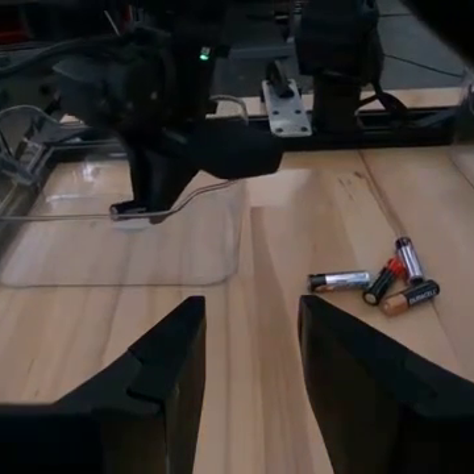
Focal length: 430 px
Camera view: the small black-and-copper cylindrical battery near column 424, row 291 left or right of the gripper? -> right
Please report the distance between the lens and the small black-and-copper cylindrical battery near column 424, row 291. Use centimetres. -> 33 cm
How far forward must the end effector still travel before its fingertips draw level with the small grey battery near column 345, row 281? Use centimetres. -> 22 cm
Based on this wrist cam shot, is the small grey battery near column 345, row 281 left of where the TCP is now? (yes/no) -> no
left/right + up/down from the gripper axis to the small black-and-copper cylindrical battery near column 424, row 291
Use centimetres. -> right by 16 cm / down by 9 cm
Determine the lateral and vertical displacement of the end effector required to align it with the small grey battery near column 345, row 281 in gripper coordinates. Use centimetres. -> right by 10 cm / down by 9 cm
